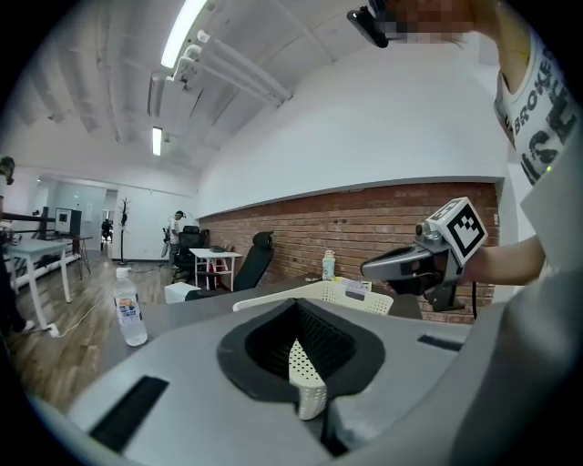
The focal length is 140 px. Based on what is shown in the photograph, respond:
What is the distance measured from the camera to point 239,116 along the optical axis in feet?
6.573

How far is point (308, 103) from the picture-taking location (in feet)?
3.818

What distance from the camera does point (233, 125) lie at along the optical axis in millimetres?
2211

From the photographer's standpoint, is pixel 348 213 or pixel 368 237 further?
pixel 348 213

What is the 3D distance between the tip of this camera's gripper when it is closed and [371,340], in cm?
6.8

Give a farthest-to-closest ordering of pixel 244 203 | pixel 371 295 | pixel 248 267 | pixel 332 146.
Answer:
pixel 244 203, pixel 248 267, pixel 332 146, pixel 371 295

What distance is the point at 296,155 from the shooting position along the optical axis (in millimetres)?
1212

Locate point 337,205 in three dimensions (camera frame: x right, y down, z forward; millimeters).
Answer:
(356, -210, 1061)

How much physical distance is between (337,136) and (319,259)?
1029mm

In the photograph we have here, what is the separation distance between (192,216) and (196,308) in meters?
4.577

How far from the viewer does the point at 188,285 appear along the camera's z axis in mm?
1645

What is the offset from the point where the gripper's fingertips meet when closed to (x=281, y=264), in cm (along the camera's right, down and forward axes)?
(-12.2, 29.1, 129.5)

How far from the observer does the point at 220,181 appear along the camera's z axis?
8.205 feet

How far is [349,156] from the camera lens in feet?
2.883

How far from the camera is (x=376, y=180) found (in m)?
0.755

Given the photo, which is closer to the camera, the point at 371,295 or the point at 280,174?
the point at 371,295

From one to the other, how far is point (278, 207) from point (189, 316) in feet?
4.211

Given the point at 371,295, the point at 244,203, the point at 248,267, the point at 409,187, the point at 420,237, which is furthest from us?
the point at 244,203

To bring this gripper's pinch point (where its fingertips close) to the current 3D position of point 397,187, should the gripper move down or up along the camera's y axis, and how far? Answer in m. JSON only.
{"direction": "up", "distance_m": 0.346}

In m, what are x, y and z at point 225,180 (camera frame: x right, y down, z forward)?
(-1.251, -0.944, 2.325)

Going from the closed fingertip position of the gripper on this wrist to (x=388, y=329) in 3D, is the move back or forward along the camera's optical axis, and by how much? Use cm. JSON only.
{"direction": "back", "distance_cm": 5.7}

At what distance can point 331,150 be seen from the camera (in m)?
0.977

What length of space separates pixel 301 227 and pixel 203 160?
13.497 feet

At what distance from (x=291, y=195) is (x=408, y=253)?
3.668 feet

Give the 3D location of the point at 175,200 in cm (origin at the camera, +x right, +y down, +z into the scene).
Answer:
(-364.1, -95.4, 345.8)

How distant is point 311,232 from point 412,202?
795 mm

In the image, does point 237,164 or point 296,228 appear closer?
point 296,228
